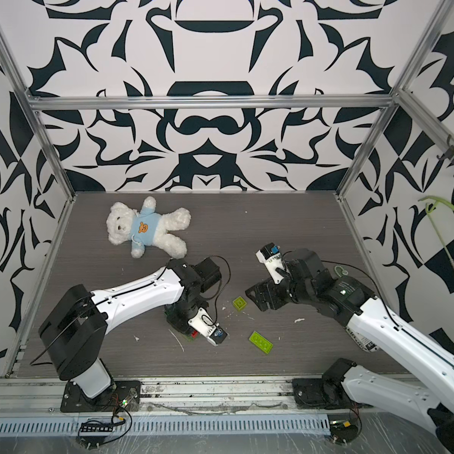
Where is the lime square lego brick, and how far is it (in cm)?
(239, 303), 90.2 cm
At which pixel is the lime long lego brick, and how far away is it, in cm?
(259, 341), 84.2 cm
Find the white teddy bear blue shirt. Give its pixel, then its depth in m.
(142, 228), 1.009 m
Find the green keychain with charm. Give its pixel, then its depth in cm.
(339, 271), 99.8 cm
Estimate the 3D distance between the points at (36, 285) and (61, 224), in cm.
27.3
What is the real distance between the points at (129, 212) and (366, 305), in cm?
77.2
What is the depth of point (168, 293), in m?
0.550
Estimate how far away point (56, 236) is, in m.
1.151
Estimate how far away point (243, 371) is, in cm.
80.0
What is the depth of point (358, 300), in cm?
51.8
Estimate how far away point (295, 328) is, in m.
0.877
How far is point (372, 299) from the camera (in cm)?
51.6
